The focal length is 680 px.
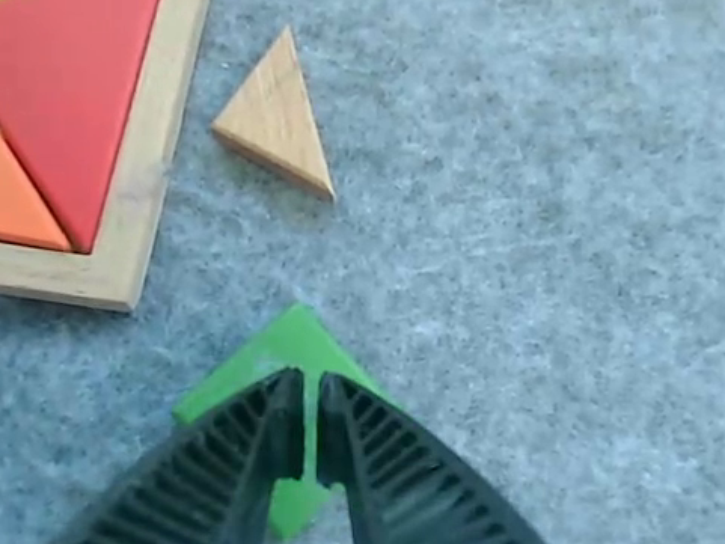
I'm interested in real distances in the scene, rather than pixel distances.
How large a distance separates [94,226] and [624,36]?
0.476 ft

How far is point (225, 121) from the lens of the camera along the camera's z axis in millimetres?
159

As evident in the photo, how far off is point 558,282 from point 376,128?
0.058m

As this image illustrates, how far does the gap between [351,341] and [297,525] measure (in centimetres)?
4.1

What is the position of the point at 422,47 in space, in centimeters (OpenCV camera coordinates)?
(1.6, -5.9, 17.9)

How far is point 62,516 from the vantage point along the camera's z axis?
0.458 feet

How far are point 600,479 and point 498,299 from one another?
4.5 cm

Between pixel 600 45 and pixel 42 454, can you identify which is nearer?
pixel 42 454

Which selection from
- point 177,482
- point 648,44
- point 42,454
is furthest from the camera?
point 648,44

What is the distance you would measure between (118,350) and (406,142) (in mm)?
84

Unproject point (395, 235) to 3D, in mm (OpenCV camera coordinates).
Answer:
(8, -9, 163)

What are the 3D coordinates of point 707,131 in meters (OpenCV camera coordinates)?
(0.090, -0.036, 0.179)

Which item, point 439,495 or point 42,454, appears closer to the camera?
point 439,495

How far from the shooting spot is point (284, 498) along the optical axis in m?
0.136

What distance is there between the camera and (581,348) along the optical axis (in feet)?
0.523

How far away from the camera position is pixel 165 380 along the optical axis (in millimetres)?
149

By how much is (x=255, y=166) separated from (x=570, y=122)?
8.1 centimetres

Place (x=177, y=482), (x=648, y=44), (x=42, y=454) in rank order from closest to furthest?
(x=177, y=482) < (x=42, y=454) < (x=648, y=44)

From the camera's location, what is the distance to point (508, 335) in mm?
159

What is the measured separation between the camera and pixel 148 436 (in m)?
0.145

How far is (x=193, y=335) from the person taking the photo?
0.499ft

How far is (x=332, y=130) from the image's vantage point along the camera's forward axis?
6.68 inches
